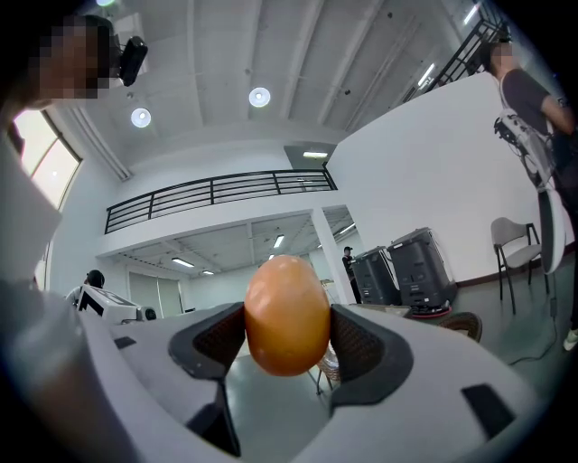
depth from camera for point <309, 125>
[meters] That's 4.181 meters.
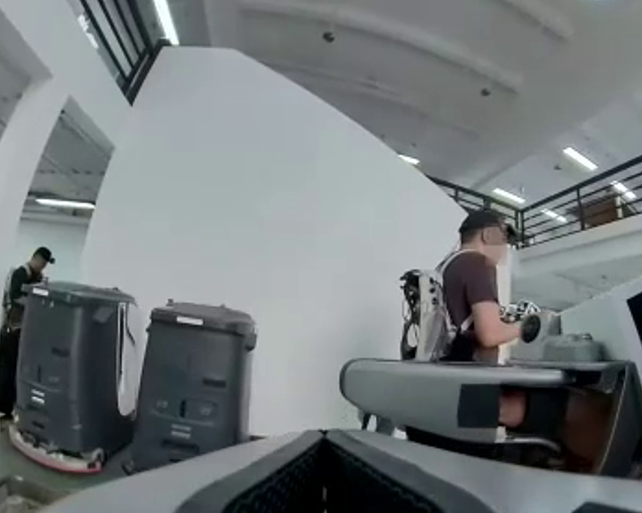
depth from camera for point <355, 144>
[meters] That's 2.415 meters.
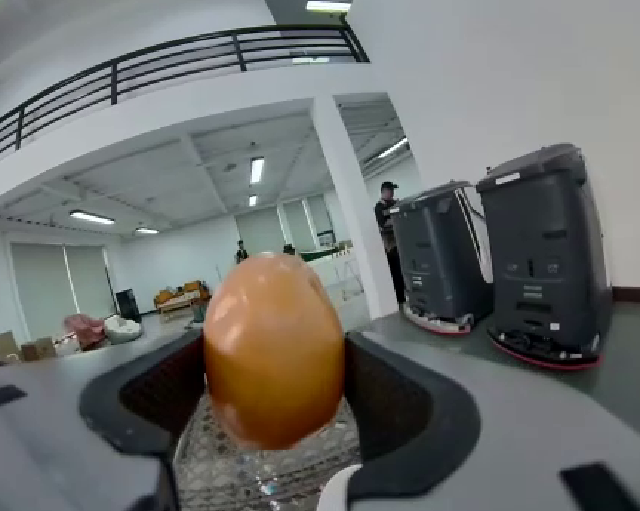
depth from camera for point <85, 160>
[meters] That's 1.267 meters.
